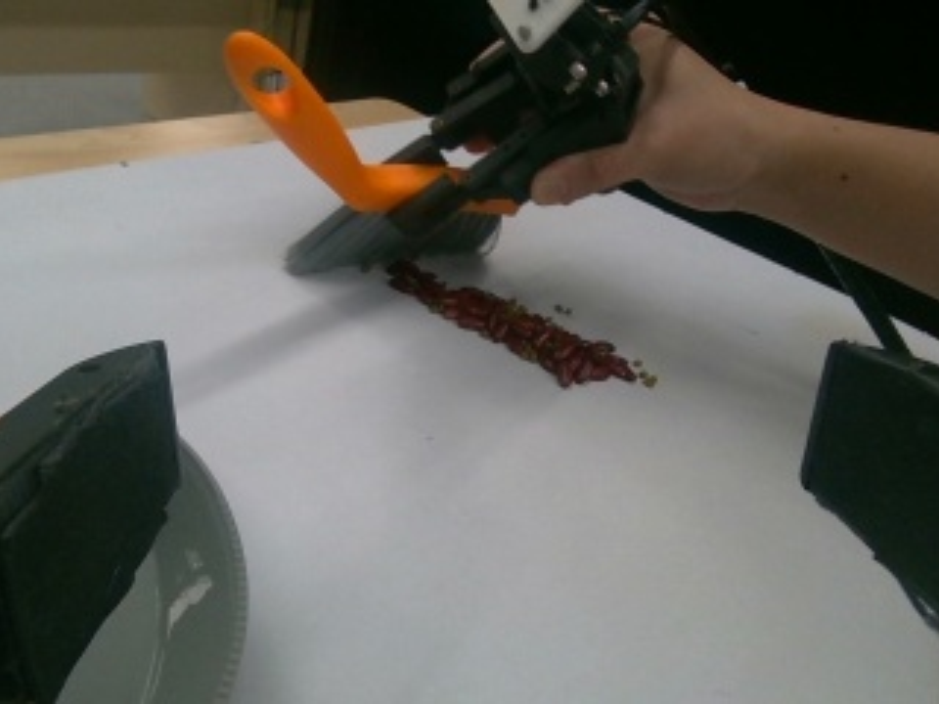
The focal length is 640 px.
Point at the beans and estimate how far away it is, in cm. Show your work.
Pixel: (520, 332)
Opposite edges: (386, 274), (621, 380)
Size in pixels = sqrt((621 - 386)**2 + (380 - 274)**2) = 258 px
Actual size ~ 14.6 cm
Depth = focal length * actual size / size in pixels = 640 * 14.6 / 258 = 36.2 cm
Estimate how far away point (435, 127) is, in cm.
34.0
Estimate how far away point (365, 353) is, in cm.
31.0
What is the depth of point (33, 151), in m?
0.424
